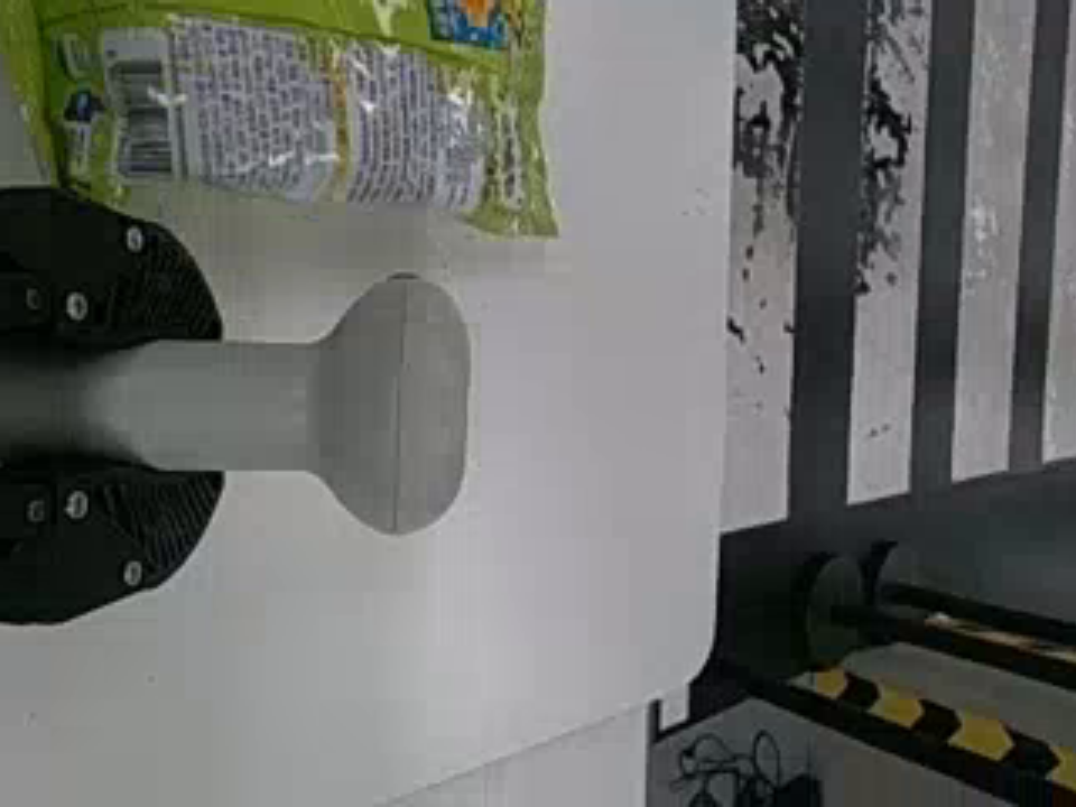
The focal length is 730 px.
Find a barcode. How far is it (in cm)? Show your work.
Position in the image: (146, 159)
Opposite edges: (137, 63), (148, 177)
Span in pixels = sqrt((148 - 137)**2 + (177 - 63)**2) = 115 px
Actual span ~ 3.3 cm
Depth = focal length * actual span / span in pixels = 730 * 3.3 / 115 = 20.9 cm
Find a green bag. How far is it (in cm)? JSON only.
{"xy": [358, 102], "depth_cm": 25.6}
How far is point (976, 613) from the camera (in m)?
2.059
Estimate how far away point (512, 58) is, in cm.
31.8
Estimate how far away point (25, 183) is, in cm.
24.8
